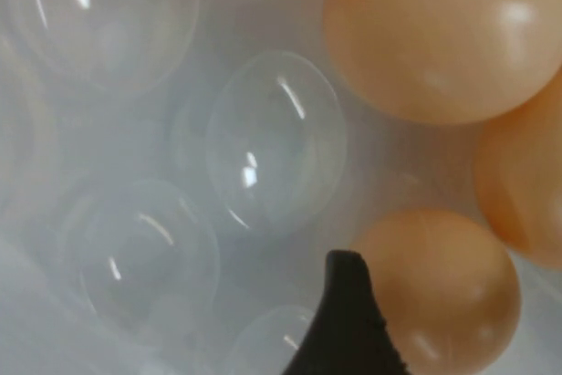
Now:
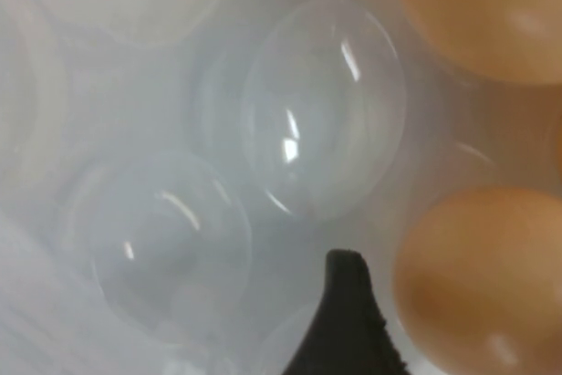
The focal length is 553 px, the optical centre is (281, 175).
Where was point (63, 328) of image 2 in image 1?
[55, 337]
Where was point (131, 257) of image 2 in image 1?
[116, 272]
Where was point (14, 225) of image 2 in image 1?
[12, 246]
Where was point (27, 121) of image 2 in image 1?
[24, 157]
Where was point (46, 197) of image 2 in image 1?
[40, 221]
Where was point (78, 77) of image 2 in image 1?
[67, 119]
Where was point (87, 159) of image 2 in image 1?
[75, 188]
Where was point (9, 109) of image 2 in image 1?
[8, 147]
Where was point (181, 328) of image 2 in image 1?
[159, 334]
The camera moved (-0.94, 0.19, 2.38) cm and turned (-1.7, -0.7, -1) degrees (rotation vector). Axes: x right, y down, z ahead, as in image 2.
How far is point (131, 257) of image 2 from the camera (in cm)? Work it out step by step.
Same point in image 1: (116, 272)
Lens distortion: small
Without the rotation = (116, 272) rotated by (1.7, 0.7, 1) degrees = (123, 252)
Shift in x = 123 - 131 = -8 px, too small to triangulate
Estimated depth: about 14.6 cm
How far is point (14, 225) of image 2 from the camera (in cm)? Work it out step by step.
Same point in image 1: (12, 246)
Lens distortion: small
Without the rotation = (12, 246) rotated by (1.7, 0.7, 1) degrees = (20, 224)
Shift in x = 20 - 14 = 6 px, too small to triangulate
Estimated depth: about 14.8 cm
